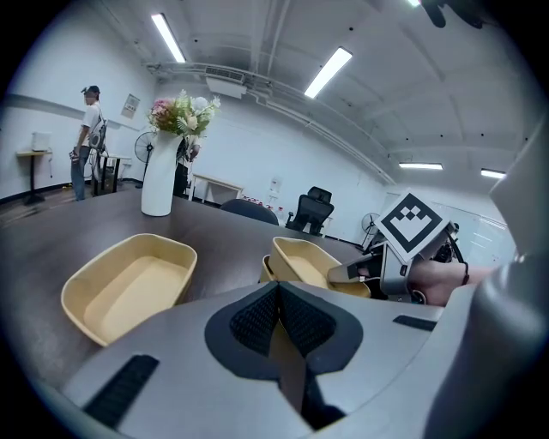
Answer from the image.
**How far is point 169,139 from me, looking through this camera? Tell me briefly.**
0.8 feet.

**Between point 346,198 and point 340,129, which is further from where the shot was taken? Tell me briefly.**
Probably point 346,198.

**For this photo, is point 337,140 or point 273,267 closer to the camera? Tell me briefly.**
Looks like point 273,267.

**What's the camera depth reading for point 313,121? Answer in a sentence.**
I'd estimate 8.0 feet.

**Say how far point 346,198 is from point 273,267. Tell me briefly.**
13.7 feet or so.

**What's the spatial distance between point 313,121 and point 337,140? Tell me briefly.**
Roughly 2.7 feet in a straight line.

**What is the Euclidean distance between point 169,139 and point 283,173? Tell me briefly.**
Somewhere around 10.1 feet.

